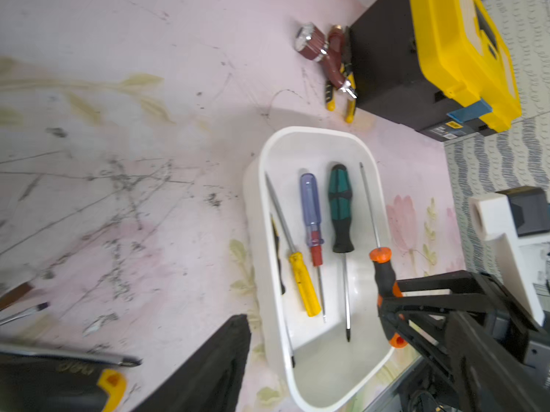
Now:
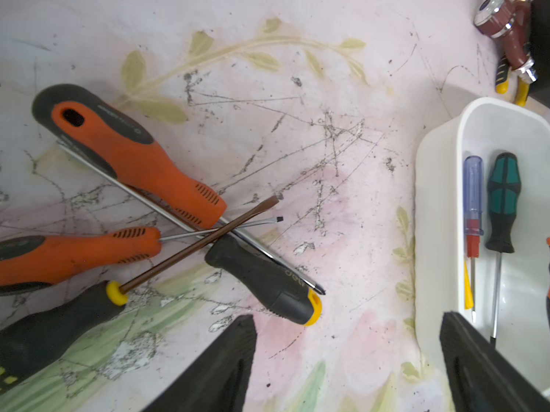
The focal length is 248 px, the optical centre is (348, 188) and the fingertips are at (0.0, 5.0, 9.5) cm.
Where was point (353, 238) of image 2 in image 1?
[175, 289]
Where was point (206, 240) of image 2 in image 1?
out of view
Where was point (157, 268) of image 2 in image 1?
out of view
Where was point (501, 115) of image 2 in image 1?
[315, 137]
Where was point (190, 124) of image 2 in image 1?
out of view
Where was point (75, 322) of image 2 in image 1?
out of view
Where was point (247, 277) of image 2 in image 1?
out of view
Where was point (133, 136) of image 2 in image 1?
out of view
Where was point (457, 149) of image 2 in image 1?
[260, 182]
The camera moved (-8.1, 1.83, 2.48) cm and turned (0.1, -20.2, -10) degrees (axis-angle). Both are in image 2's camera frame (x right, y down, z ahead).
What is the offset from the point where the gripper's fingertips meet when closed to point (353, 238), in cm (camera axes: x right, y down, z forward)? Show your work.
In image 1: (175, 289)
Lens distortion: small
Without the rotation = (175, 289) rotated by (-0.1, 20.2, 10) degrees = (271, 254)
Shift in x = 271 - 353 = -82 px
Pixels from centre = 271 - 348 = -77 px
Depth = (focal length × move right - pixels from centre × move ahead) / shift = (248 × (-8.1) - (-77) × 2.48) / (-82) = (-2008.8 - (-190.96)) / (-82) = -1817.84 / (-82) = 22.2 cm
Right of the camera ≈ 0.5 cm
Down from the camera ≈ 4.2 cm
Offset = (right, down, depth) - fingertips = (0.5, 4.2, 22.2) - (0.0, 5.0, 9.5) = (0.5, -0.8, 12.7) cm
Between the fingers? no
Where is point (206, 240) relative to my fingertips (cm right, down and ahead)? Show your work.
In image 1: out of view, so can't triangulate
Depth ≈ 15.6 cm
Right of the camera ≈ -8.9 cm
Down from the camera ≈ 3.1 cm
Offset = (right, down, depth) - fingertips = (-8.9, 3.1, 15.6) - (0.0, 5.0, 9.5) = (-8.9, -1.9, 6.1) cm
Between the fingers? no
